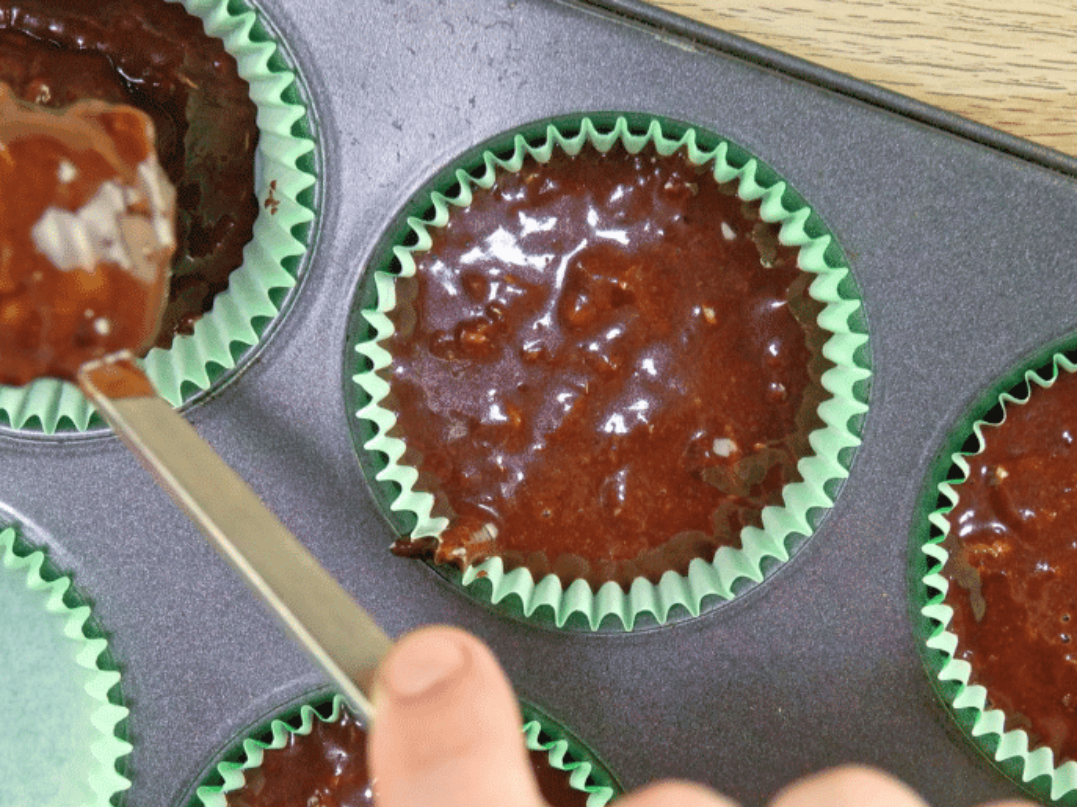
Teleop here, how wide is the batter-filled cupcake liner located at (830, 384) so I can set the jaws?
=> Roughly 7.5 cm.
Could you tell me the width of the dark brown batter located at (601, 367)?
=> Roughly 6.3 cm.
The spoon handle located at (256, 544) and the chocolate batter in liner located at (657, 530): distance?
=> Roughly 7.7 cm.
